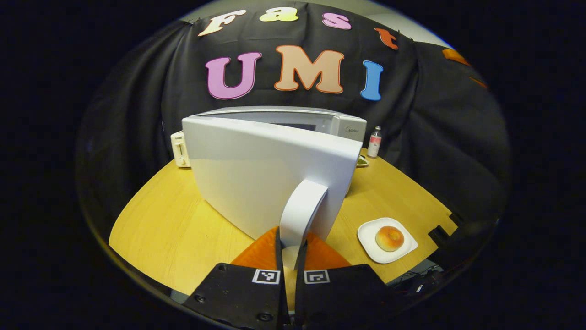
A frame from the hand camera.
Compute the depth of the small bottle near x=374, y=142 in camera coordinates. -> Depth: 0.634 metres.
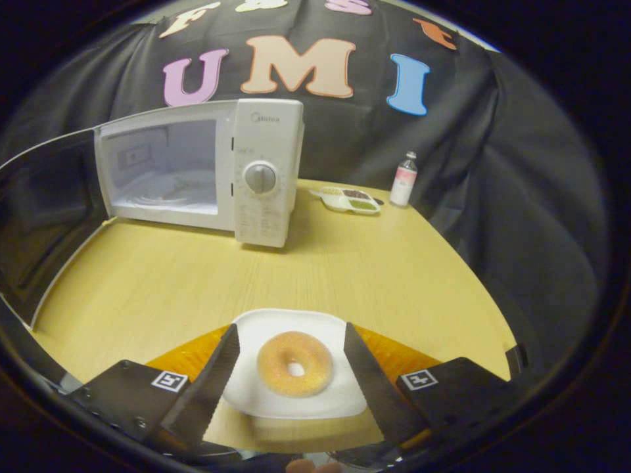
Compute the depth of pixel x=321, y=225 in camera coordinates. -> Depth: 0.437 metres.
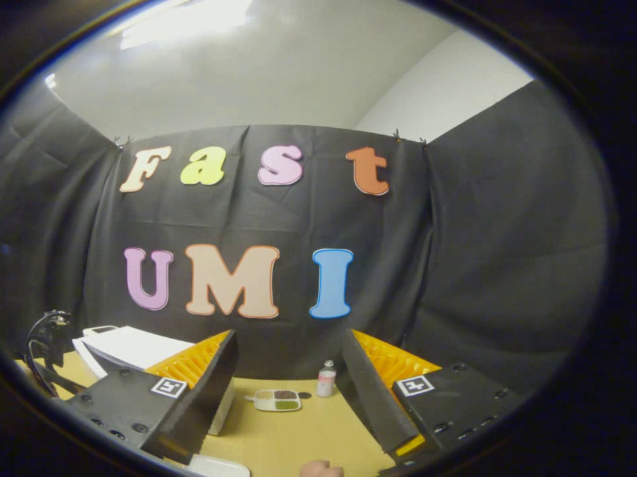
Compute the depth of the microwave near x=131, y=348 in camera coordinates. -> Depth: 0.341 metres.
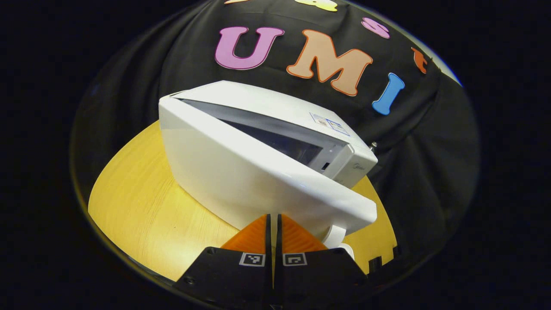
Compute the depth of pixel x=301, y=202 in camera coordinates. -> Depth: 0.116 metres.
